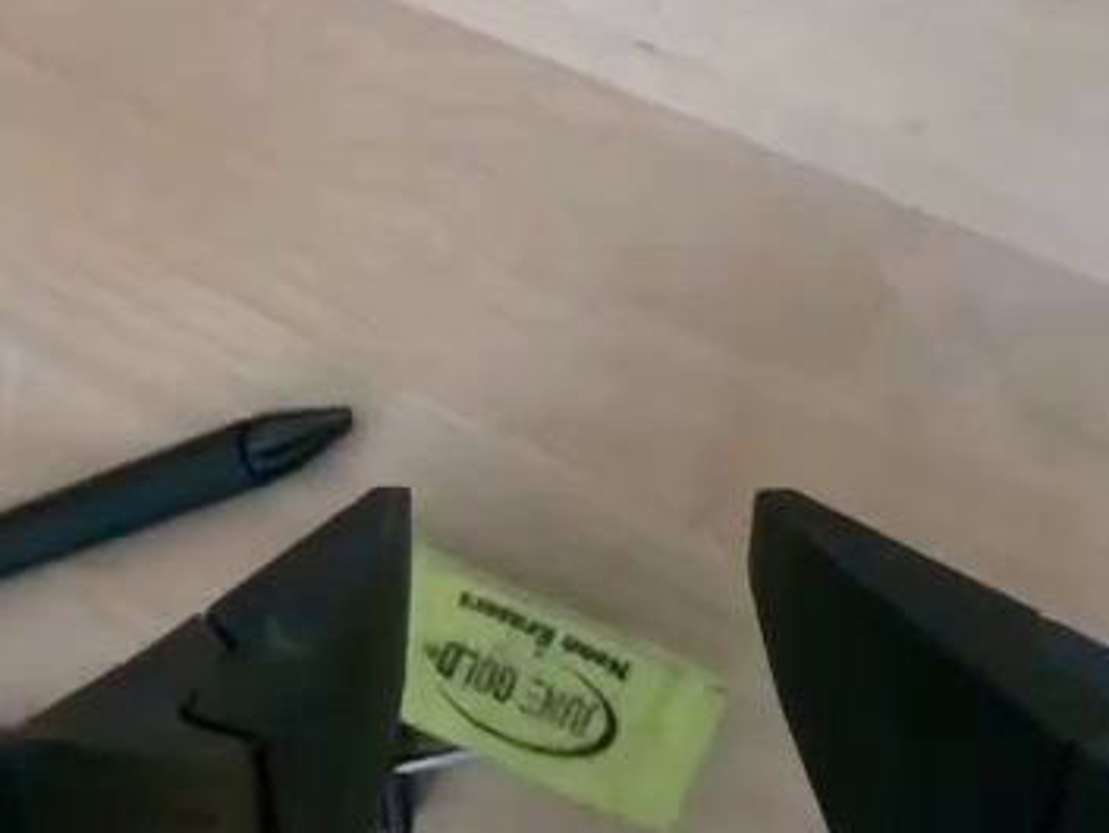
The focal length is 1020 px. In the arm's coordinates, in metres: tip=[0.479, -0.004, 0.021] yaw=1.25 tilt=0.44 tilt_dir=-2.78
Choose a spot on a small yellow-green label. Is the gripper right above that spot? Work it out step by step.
Small yellow-green label: at (551, 689)
Spot straight below the gripper: (614, 495)
Gap right in the picture ~ -0.006 m
Gap up in the picture ~ -0.023 m
Picture right, in the arm's axes = (cos(yaw), sin(yaw)) = (cos(1.25), sin(1.25)) = (0.315, 0.949)
Picture up, in the arm's axes = (-sin(yaw), cos(yaw)) = (-0.949, 0.315)
Move = gap right * picture right + gap up * picture up = -0.006 * (0.315, 0.949) + (-0.023) * (-0.949, 0.315) = (0.020, -0.013) m
New position = tip + move = (0.479, -0.004) + (0.020, -0.013) = (0.499, -0.017) m
Length of the move = sqrt(0.020**2 + (-0.013)**2) = 0.024 m
Lined up (within 0.02 m)? 0.024 >= 0.02, so no
